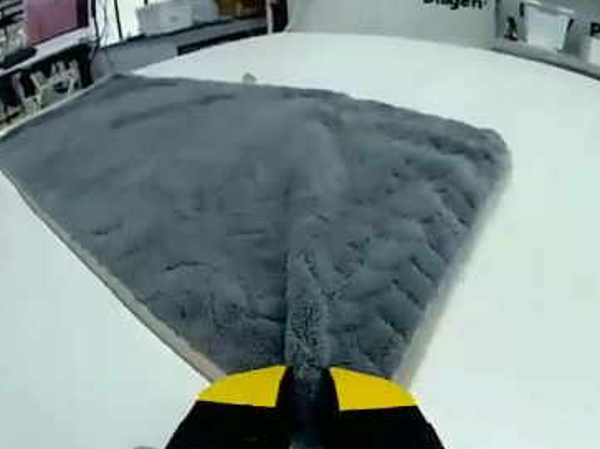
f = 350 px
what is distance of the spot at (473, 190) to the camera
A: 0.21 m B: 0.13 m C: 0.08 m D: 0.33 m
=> A
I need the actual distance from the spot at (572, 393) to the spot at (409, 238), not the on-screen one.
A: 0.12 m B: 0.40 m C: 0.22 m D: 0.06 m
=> A
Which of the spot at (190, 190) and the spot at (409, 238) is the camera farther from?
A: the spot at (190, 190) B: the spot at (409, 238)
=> A
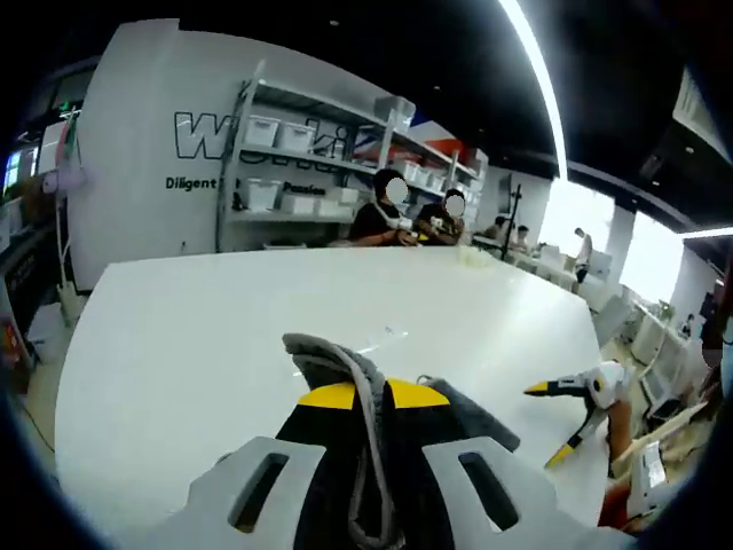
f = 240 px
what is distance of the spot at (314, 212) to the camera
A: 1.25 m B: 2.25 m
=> B
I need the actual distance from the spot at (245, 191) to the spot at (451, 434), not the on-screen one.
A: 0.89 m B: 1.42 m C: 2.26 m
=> C
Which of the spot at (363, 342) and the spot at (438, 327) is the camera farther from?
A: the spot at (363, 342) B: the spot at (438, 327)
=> B
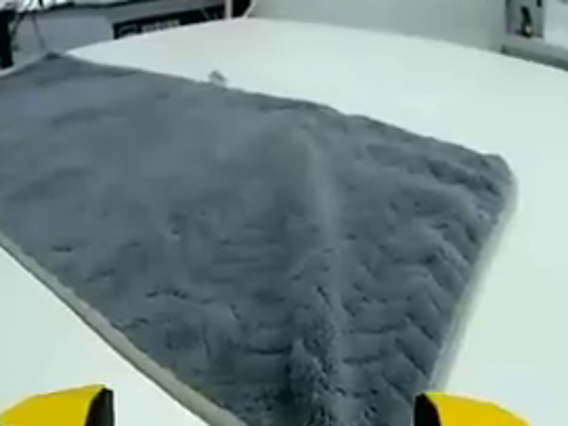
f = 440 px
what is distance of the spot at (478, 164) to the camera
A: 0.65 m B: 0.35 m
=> B
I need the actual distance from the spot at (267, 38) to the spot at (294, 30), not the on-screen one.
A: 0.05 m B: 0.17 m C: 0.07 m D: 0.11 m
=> B
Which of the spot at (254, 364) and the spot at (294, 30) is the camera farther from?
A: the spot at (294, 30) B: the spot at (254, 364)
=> A
